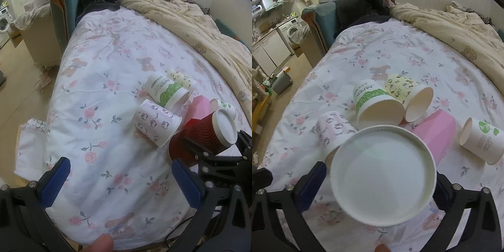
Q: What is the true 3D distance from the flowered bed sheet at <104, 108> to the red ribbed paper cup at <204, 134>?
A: Approximately 18.4 centimetres
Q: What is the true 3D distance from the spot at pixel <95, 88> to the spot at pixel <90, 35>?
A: Approximately 23.7 centimetres
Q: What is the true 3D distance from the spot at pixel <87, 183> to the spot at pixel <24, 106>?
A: Approximately 91.4 centimetres
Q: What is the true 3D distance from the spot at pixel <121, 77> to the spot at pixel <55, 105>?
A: Approximately 16.2 centimetres
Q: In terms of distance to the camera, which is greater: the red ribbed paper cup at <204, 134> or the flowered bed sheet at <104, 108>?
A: The flowered bed sheet
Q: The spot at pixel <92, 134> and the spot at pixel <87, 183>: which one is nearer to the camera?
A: The spot at pixel <87, 183>
